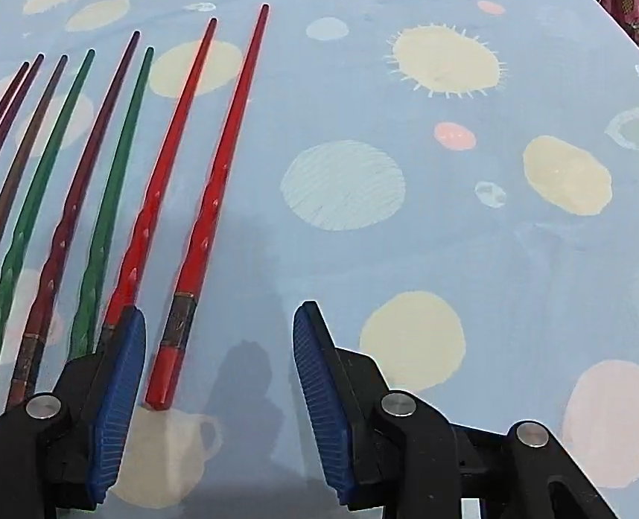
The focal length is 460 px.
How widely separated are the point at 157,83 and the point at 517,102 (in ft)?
0.62

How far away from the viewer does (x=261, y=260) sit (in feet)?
0.54

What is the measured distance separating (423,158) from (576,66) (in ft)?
0.46

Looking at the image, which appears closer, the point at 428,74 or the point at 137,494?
the point at 137,494

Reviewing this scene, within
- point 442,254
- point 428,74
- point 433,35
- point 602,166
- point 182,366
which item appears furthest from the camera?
point 433,35

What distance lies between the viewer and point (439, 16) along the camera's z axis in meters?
0.26

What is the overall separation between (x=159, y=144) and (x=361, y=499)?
17.4cm

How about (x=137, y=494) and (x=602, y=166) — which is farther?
(x=602, y=166)

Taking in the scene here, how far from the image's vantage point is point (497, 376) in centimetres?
14.2

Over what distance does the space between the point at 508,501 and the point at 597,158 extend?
7.20 inches

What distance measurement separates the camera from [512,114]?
207 mm

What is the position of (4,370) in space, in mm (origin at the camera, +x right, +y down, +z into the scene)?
(-110, 44, 135)

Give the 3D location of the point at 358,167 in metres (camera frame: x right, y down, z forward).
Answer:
(0.017, -0.037, 0.188)

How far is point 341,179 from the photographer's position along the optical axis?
18.5 cm

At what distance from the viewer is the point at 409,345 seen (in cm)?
14.8

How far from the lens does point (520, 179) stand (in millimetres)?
185

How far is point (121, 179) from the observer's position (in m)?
0.18

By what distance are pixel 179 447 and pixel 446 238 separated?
11.7 centimetres

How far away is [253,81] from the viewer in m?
0.22

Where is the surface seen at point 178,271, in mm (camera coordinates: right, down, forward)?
(-51, 5, 161)

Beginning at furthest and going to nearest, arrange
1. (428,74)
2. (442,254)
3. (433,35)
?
(433,35)
(428,74)
(442,254)

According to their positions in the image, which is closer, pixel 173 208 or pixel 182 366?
pixel 182 366

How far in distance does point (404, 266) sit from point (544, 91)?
0.460 feet
